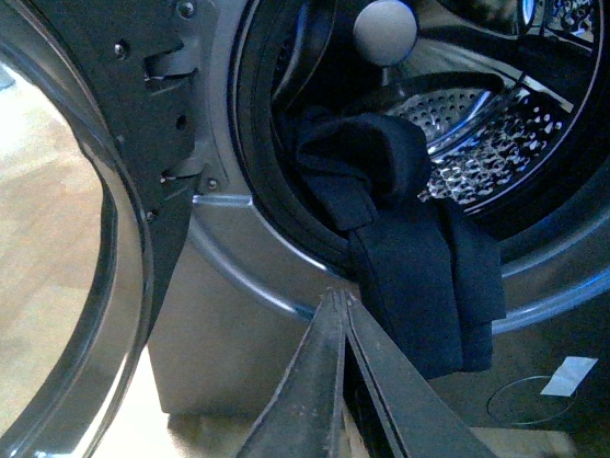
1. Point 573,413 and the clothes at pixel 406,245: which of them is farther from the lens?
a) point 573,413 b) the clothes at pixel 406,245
a
